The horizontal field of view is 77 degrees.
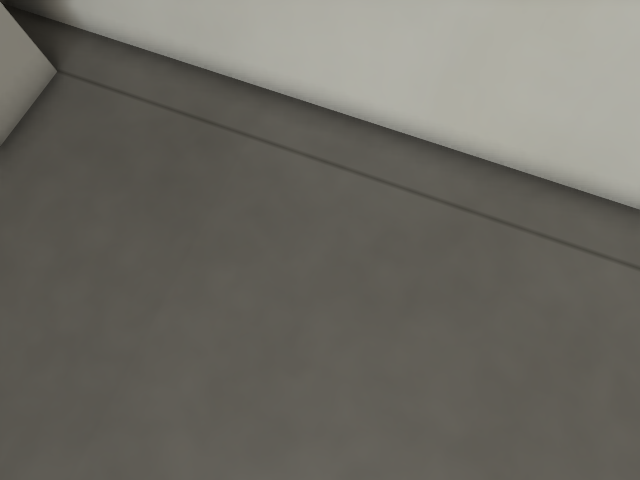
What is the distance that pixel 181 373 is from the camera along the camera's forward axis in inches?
17.30

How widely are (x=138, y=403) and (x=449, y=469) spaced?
332 millimetres

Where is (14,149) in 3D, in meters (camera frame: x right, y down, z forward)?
(-0.405, -0.120, 0.533)

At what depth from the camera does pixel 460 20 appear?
14.57 inches

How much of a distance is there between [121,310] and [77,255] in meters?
0.092

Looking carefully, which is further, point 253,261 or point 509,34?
point 253,261

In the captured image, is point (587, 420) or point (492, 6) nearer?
point (492, 6)

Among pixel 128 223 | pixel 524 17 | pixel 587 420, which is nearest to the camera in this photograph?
pixel 524 17

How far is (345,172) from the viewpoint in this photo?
52.5cm

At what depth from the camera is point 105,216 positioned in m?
0.501

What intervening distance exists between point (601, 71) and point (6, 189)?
2.223 ft

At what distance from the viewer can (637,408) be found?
0.431 metres

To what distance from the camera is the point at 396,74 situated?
0.456 m

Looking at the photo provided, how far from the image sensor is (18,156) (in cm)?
52.9

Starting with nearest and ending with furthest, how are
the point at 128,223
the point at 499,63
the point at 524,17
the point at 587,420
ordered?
1. the point at 524,17
2. the point at 499,63
3. the point at 587,420
4. the point at 128,223

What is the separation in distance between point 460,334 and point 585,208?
237 millimetres

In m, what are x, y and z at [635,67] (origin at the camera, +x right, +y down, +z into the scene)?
(0.275, -0.150, 0.350)

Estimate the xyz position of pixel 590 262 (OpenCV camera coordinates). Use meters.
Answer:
(0.327, 0.027, 0.487)

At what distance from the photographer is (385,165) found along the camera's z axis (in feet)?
1.737

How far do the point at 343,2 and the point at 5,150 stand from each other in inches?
18.67

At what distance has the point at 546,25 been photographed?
34.5 cm

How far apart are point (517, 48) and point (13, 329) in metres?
0.604
